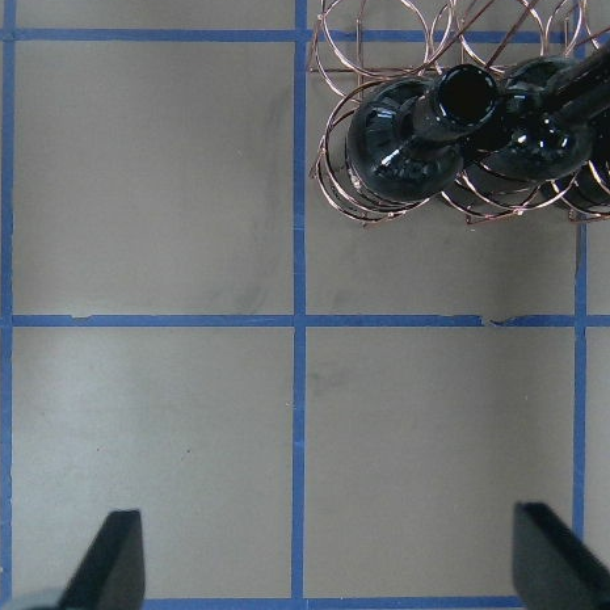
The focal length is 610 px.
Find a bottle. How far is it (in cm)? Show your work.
Pixel: (408, 127)
Endpoints: (364, 100), (460, 151)
Span in pixels = √((460 - 364)² + (151 - 100)²) = 109 px
Actual span ≈ 6.3 cm
Distance from the camera = focal length × actual span / span in pixels = 610 × 6.3 / 109 = 35.3 cm
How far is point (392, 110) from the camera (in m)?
0.341
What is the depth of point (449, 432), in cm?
51.7
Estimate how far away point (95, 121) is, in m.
0.508
